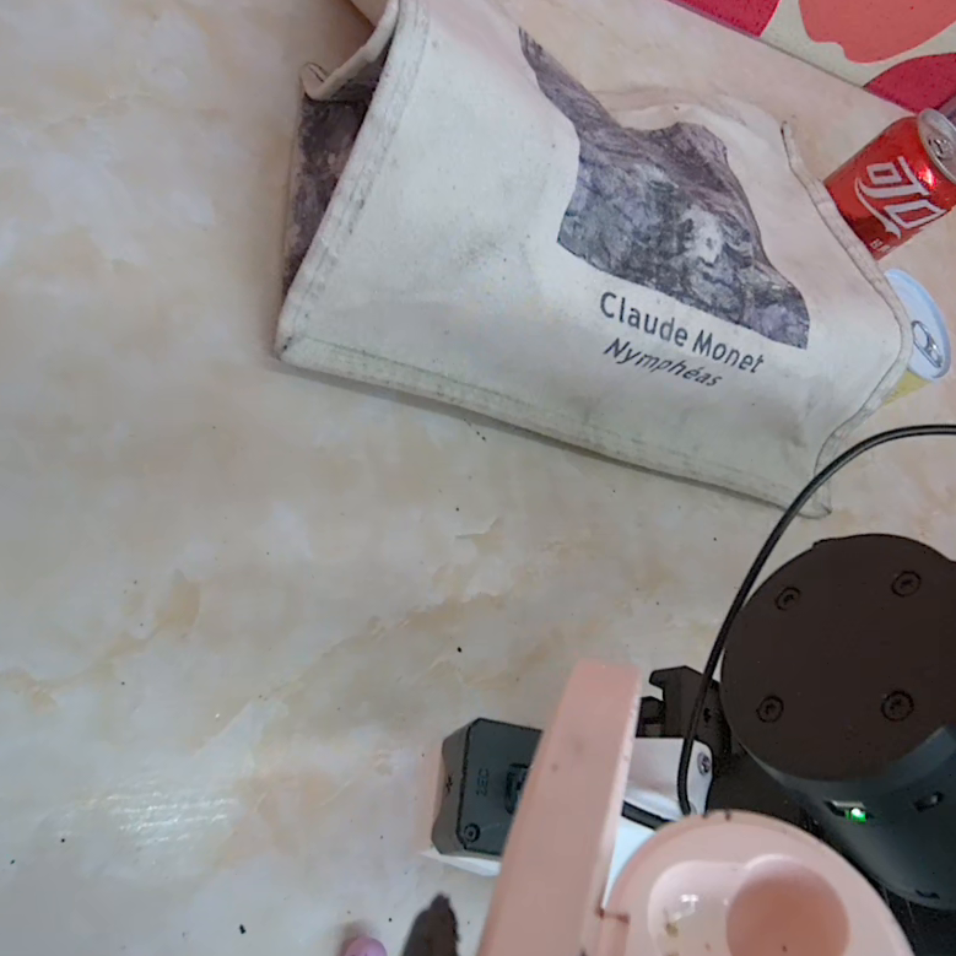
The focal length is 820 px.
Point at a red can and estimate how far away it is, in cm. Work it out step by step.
Location: (903, 181)
Edges: (875, 139), (936, 219)
Size in the image = √((936 - 875)² + (219 - 139)²) = 101 px
Physical size ≈ 6.2 cm
Depth = focal length × physical size / size in the image = 820 × 6.2 / 101 = 50.3 cm
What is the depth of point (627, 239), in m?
0.39
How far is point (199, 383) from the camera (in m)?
0.34
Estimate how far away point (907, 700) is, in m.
0.16
